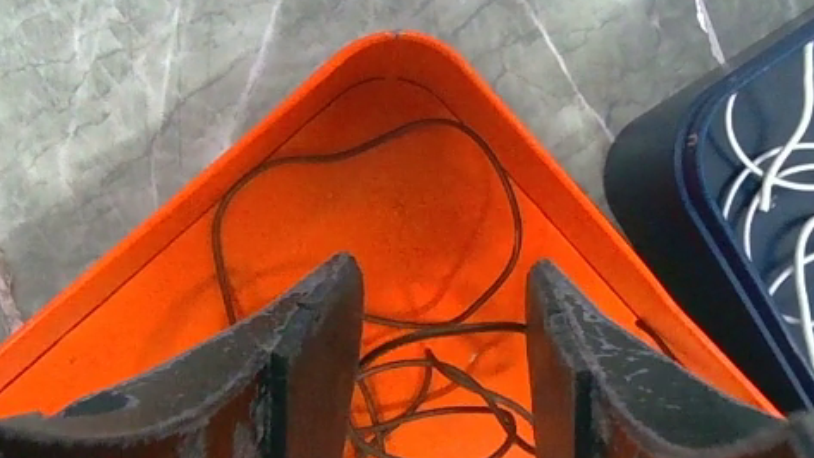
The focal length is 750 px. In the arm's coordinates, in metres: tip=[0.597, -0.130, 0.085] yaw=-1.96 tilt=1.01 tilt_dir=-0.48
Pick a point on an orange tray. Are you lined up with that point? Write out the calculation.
Orange tray: pixel (407, 204)
Where the gripper would land if it went straight down: (418, 268)
Gap right in the image ≈ -0.004 m
Gap up in the image ≈ 0.019 m
Image right, in the arm's axes = (cos(yaw), sin(yaw)) = (cos(-1.96), sin(-1.96)) = (-0.379, -0.925)
Image up, in the arm's axes = (-sin(yaw), cos(yaw)) = (0.925, -0.379)
Move = gap right × image right + gap up × image up = -0.004 × (-0.379, -0.925) + 0.019 × (0.925, -0.379) = (0.019, -0.004) m
New position = tip + move = (0.597, -0.130) + (0.019, -0.004) = (0.616, -0.134) m
Length of the move = √(0.019² + (-0.004)²) = 0.019 m
Lined up (within 0.02 m)? 0.019 < 0.02, so yes
